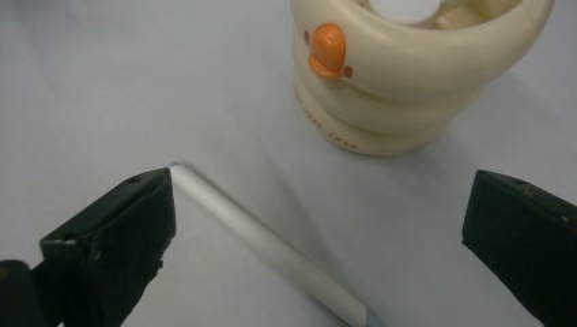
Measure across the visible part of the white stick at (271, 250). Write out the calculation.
Real size ≈ 1.4 cm
Edges: (265, 259), (281, 238)
Apparent size = √((281 − 265)² + (259 − 238)²) = 26 px
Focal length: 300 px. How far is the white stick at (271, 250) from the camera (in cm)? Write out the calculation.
Distance from the camera = focal length × real size ÷ apparent size = 300 × 1.4 ÷ 26 = 16.2 cm
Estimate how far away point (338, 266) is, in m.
0.171
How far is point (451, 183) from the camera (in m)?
0.182
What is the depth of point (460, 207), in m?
0.177
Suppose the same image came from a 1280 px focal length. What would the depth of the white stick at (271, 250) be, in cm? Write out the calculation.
Distance from the camera = focal length × real size ÷ apparent size = 1280 × 1.4 ÷ 26 = 68.9 cm
